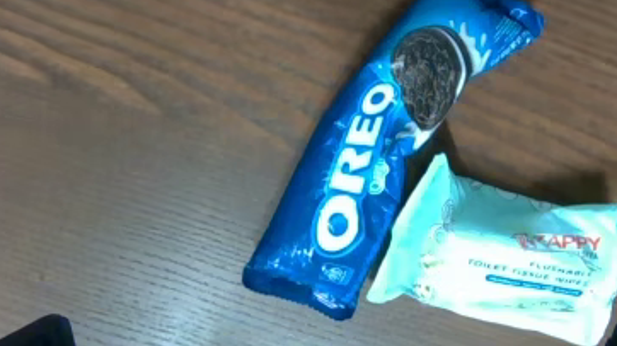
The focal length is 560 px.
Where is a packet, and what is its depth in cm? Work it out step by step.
Location: (508, 259)
Opposite edges: (489, 320), (520, 196)
Apparent size = √((520 - 489)² + (320 - 196)²) = 128 px
True size ≈ 6.4 cm
Distance = focal length · true size / apparent size = 560 · 6.4 / 128 = 28.0 cm
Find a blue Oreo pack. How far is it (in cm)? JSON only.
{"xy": [466, 24], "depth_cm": 26.2}
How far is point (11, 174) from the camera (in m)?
0.292
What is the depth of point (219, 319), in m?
0.298
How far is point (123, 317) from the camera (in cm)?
29.7
